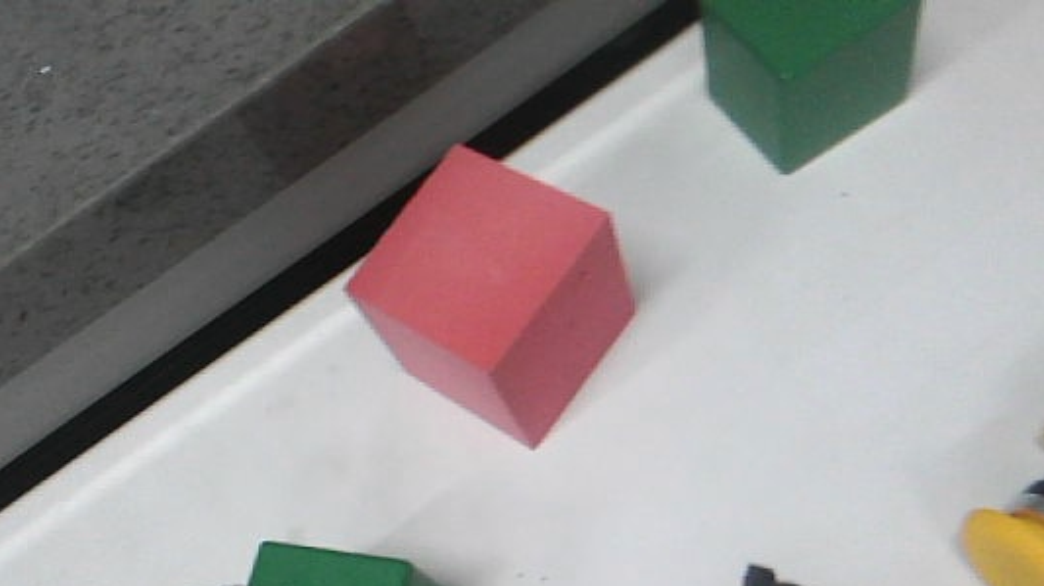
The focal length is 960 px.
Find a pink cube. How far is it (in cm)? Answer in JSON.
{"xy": [492, 285], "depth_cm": 28.0}
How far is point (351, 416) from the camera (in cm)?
34.9
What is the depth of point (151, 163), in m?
0.289
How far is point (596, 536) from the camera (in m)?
0.306
